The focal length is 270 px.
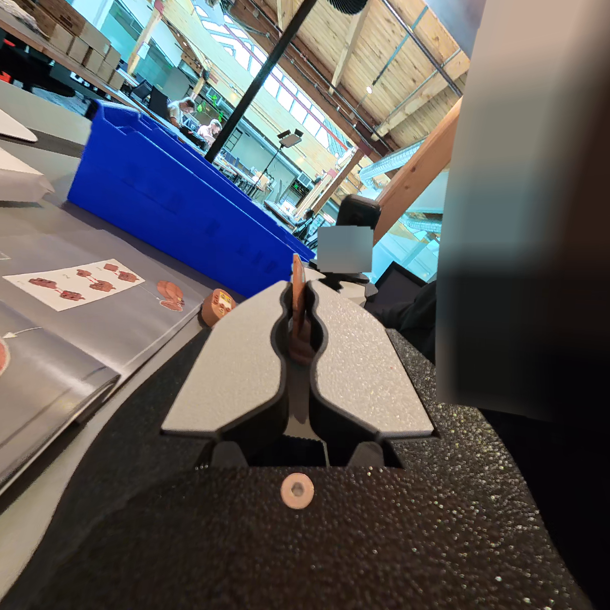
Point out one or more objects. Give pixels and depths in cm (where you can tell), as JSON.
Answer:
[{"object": "blue bin", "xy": [174, 200], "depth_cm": 30.3}, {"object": "small brown sub-assembly", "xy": [218, 310]}, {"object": "grey table", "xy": [53, 230], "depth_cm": 22.5}, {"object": "open instruction booklet", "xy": [66, 316], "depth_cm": 16.3}]

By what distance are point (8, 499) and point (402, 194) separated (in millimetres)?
1987

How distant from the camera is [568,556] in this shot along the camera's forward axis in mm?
191

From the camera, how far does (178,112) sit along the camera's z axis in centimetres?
417.4

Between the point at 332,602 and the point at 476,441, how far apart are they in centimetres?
4.3

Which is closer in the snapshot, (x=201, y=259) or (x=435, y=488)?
(x=435, y=488)

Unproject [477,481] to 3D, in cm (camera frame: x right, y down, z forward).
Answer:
(3.4, 3.5, 5.4)

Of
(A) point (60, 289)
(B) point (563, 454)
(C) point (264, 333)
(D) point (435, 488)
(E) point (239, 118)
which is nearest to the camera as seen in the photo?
(D) point (435, 488)

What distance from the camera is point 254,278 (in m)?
0.400

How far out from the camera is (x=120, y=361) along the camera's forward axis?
0.164m

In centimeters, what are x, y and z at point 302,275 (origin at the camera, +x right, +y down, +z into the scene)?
(-0.1, -1.5, 13.7)

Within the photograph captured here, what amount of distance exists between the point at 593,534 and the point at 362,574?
26.7 cm

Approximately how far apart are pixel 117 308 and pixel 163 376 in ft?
0.538

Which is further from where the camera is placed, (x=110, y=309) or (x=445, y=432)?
(x=110, y=309)

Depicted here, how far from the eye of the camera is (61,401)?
98 mm

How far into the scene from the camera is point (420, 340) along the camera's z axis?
402 mm

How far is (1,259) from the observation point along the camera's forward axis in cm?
16.5

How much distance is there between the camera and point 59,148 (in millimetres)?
364
